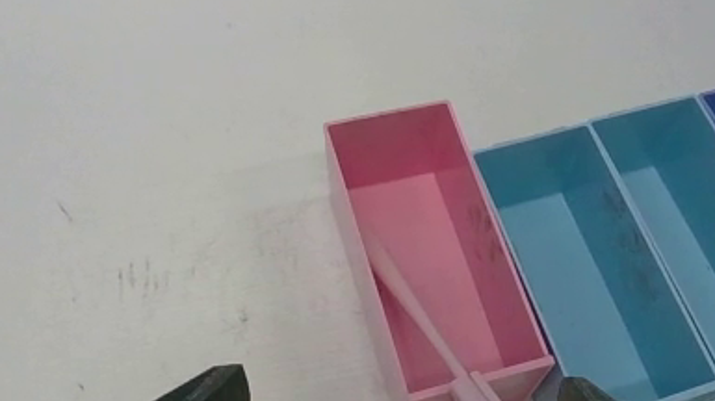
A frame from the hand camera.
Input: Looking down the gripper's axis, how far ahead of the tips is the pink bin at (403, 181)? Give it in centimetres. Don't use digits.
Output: Twenty-eight centimetres.
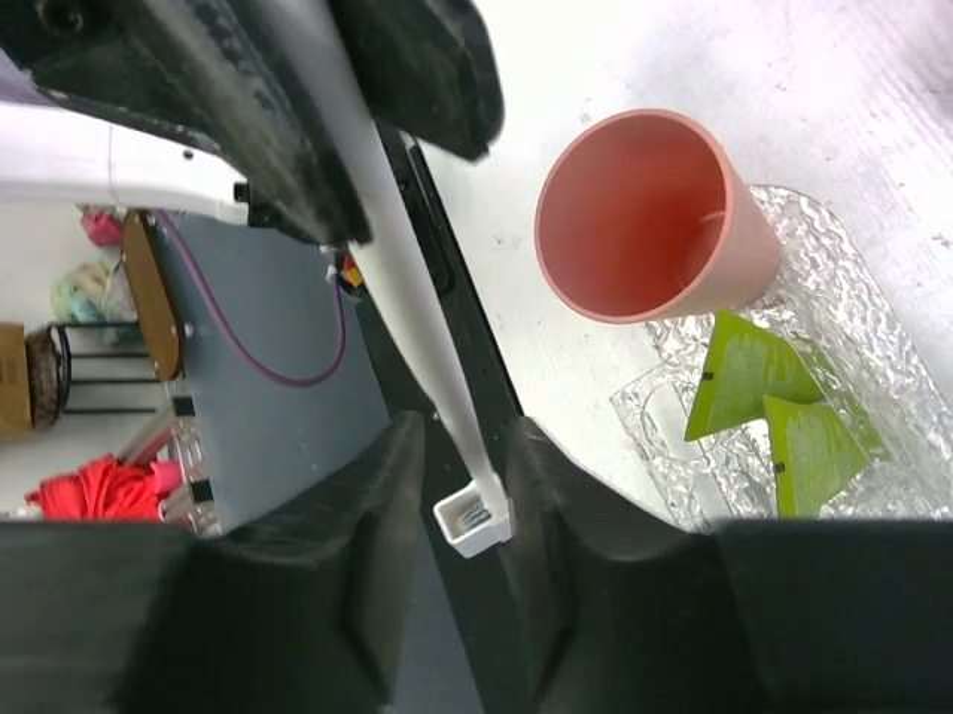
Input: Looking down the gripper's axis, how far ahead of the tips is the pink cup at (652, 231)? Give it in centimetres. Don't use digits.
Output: Eighteen centimetres.
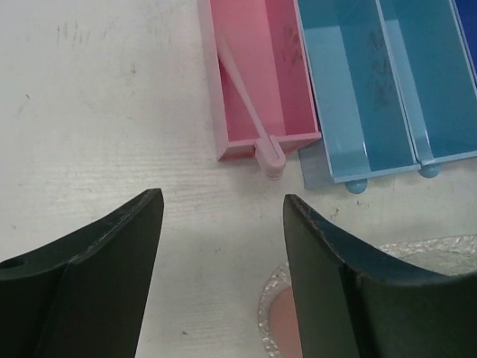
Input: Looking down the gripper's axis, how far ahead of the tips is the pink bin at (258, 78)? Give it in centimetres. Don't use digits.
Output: Twenty centimetres.
